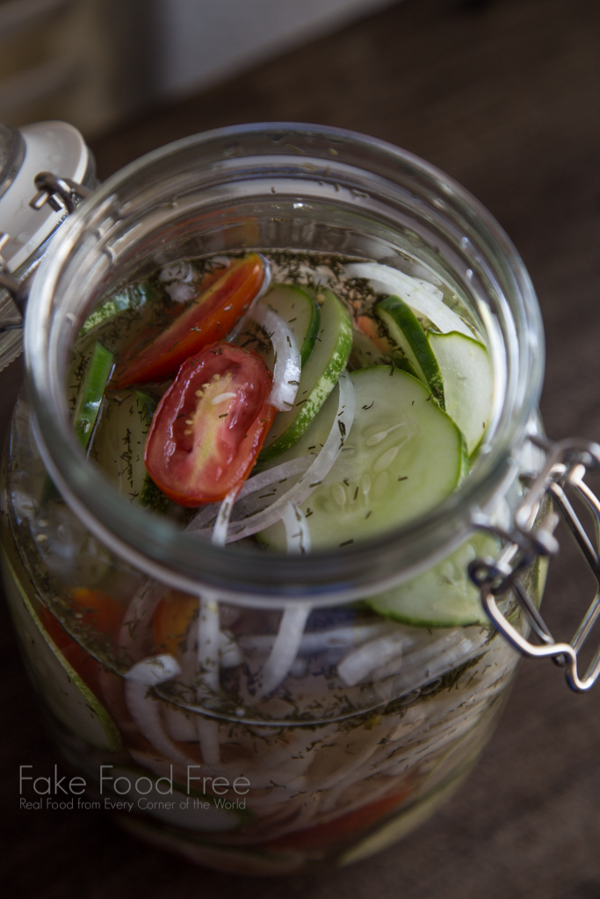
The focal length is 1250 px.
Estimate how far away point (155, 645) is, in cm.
24.7
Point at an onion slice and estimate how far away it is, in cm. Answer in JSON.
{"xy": [308, 474], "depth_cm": 25.7}
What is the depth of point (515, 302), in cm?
25.1
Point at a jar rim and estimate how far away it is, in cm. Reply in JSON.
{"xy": [237, 561], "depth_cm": 22.0}
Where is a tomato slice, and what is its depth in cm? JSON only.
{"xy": [211, 425], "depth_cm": 26.0}
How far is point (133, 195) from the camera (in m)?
0.27
